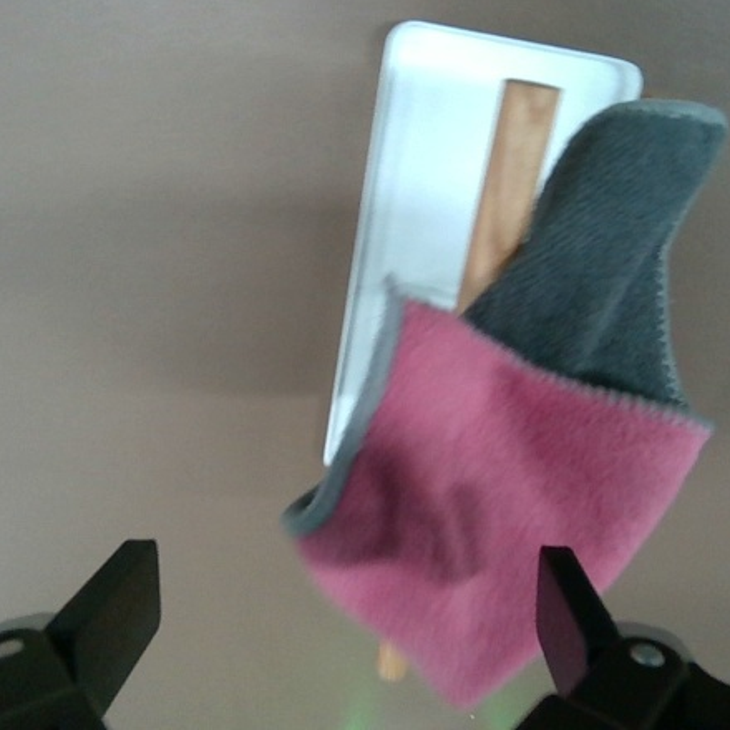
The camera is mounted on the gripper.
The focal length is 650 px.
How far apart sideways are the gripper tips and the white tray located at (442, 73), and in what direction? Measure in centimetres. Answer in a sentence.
Lining my fingers up with the white tray takes a sideways move of 3.2cm to the right.

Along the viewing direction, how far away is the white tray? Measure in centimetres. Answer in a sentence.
The white tray lies at roughly 26.7cm from the camera.

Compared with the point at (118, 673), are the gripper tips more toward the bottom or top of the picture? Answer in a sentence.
The gripper tips are nearer the top of the picture than the point at (118, 673).

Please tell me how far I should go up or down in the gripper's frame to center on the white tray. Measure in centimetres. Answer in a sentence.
On the wrist cam picture, the white tray is away from where the fingers aim, vertically, by 16.3cm up.

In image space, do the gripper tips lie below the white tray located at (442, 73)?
Yes.

